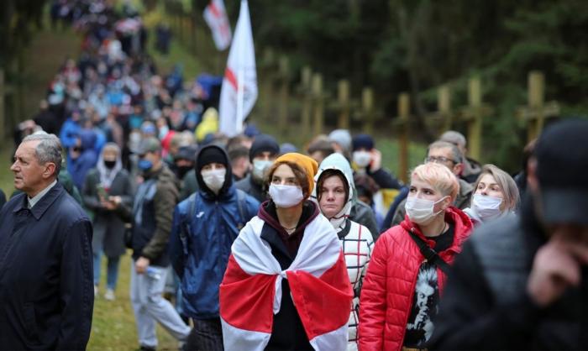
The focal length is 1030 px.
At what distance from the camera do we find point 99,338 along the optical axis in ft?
37.4

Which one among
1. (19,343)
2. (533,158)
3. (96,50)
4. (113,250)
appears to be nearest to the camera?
(533,158)

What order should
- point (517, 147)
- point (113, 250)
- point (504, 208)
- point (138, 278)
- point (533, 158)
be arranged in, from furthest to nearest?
point (517, 147)
point (113, 250)
point (138, 278)
point (504, 208)
point (533, 158)

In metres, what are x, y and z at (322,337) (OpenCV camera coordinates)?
(0.17, 0.96, 6.07)

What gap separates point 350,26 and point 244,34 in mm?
22882

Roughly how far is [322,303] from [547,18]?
20715 mm

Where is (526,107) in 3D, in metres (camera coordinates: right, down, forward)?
(4.10, -1.19, 18.23)

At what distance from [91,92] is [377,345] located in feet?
104

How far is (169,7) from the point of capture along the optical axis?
3012 inches

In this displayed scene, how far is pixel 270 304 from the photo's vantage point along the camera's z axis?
6086 mm

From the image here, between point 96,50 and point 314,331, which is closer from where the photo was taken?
point 314,331

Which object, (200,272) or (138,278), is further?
(138,278)

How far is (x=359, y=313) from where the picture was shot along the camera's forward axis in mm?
6254

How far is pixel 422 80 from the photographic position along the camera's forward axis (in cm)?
3706

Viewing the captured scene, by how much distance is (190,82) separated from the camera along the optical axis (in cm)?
4962

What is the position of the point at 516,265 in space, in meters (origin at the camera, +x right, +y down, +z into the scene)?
(0.69, 0.28, 3.19)

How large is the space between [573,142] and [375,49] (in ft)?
127

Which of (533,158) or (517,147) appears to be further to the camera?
(517,147)

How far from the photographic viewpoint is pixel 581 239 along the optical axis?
9.96ft

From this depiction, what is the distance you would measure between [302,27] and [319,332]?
116 ft

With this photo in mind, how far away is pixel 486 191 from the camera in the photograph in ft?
23.4

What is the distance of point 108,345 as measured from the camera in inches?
440

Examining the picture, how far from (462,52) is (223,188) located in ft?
89.2
